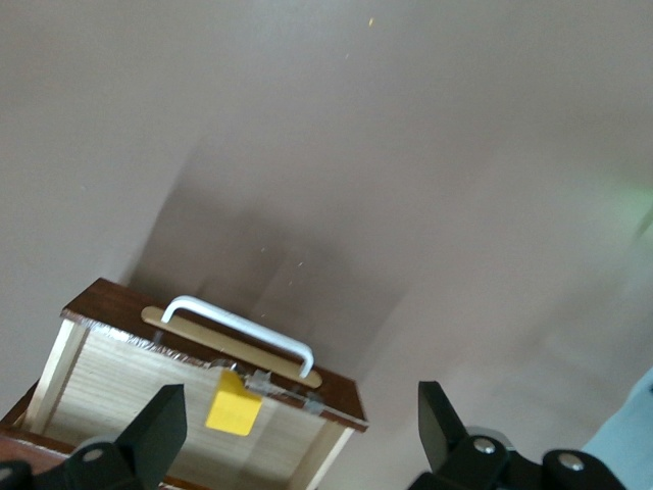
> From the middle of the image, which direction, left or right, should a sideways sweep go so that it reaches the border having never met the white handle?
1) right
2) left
1)
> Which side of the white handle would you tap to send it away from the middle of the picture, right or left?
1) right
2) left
1)
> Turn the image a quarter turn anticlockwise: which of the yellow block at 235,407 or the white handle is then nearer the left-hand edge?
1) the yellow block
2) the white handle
2)
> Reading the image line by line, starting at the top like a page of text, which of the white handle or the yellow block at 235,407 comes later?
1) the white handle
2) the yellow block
2)
